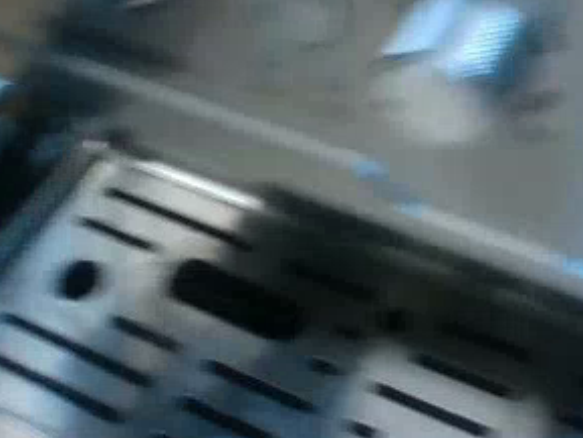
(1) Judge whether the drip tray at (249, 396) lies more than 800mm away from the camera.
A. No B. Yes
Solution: A.
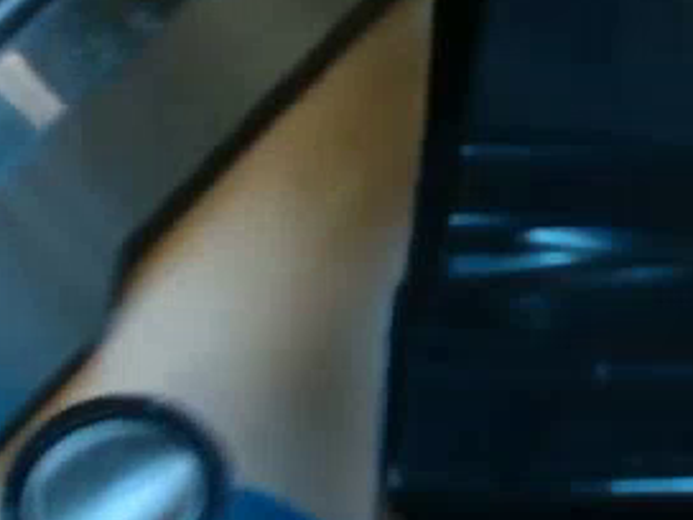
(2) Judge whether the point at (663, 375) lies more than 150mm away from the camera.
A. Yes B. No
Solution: B.
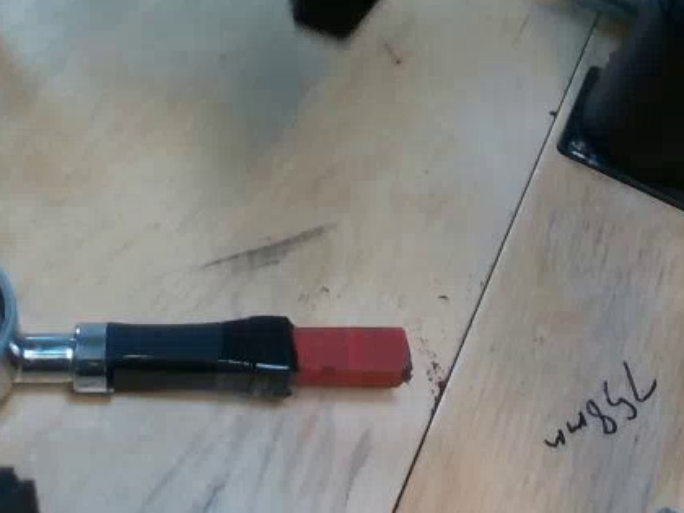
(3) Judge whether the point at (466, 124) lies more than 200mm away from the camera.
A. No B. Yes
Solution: B.
